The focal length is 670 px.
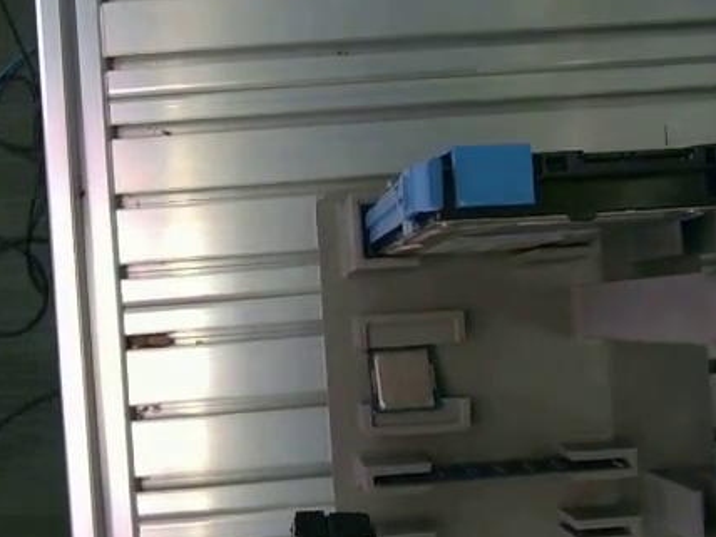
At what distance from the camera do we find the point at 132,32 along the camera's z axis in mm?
374

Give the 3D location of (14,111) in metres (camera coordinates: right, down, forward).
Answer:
(-0.635, -0.292, 1.170)

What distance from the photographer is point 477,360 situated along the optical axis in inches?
14.89

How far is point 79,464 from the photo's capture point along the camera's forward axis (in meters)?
0.352

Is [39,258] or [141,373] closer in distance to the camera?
[141,373]

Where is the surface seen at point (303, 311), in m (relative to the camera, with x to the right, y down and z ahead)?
(-0.031, 0.025, 0.376)

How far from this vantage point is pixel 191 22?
37.9 cm

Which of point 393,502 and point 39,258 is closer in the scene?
point 393,502

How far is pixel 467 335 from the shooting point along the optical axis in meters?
0.378

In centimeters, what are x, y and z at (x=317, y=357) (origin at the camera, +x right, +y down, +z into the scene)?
(-2.4, 5.0, 37.5)

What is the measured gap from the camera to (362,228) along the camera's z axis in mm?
339

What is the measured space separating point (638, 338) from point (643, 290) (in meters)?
0.024

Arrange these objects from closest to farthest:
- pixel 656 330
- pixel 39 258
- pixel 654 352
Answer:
pixel 656 330 → pixel 654 352 → pixel 39 258

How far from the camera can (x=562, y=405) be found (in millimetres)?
384

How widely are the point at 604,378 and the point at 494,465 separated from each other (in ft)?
0.268

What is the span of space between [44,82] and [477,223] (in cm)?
26.8

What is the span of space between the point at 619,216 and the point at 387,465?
0.581 ft

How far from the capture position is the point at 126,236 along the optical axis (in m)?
0.365

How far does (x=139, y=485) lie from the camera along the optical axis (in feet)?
1.181

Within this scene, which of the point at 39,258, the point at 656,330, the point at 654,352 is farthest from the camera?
the point at 39,258

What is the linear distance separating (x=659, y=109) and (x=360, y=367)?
0.233m

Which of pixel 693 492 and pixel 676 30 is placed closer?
pixel 693 492

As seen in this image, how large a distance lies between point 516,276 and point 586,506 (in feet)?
0.439
